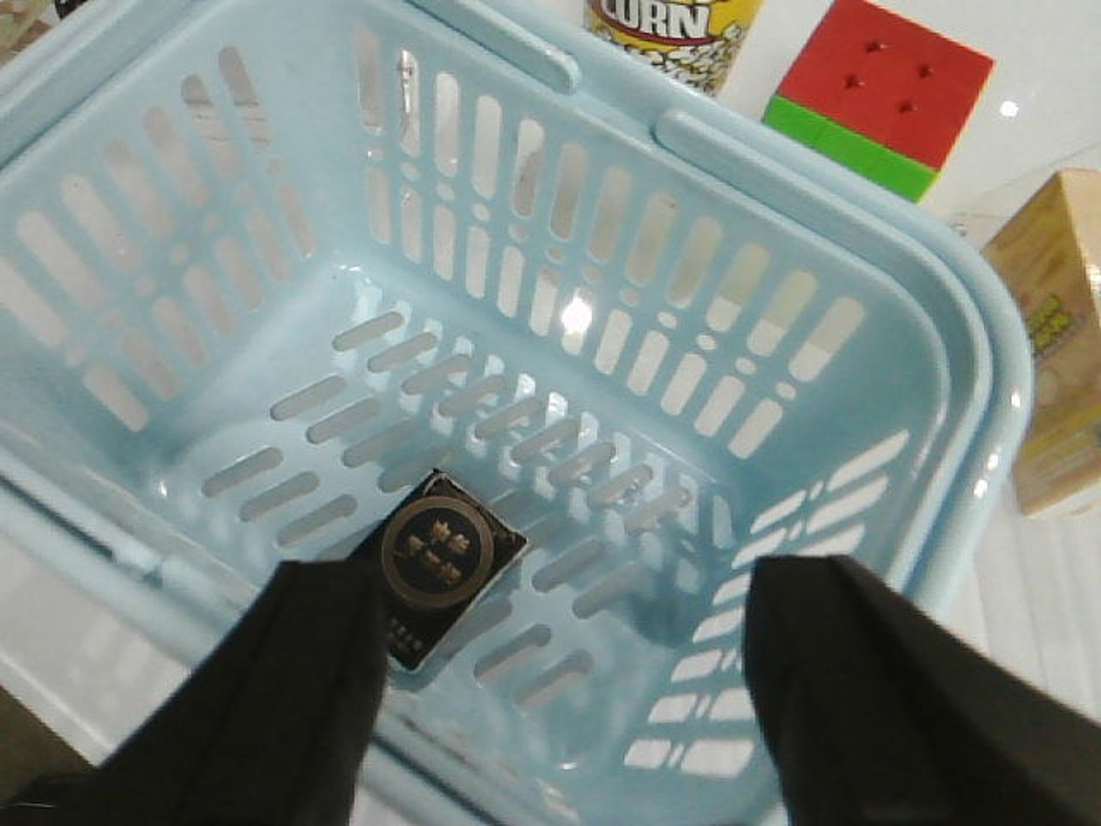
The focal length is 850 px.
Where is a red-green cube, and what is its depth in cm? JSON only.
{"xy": [878, 88], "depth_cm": 42.1}
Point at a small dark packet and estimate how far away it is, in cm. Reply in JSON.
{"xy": [439, 558], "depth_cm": 36.7}
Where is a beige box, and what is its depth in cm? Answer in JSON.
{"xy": [1058, 329], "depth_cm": 40.5}
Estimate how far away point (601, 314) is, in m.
0.377
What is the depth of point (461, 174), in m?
0.359
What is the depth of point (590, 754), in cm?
35.9
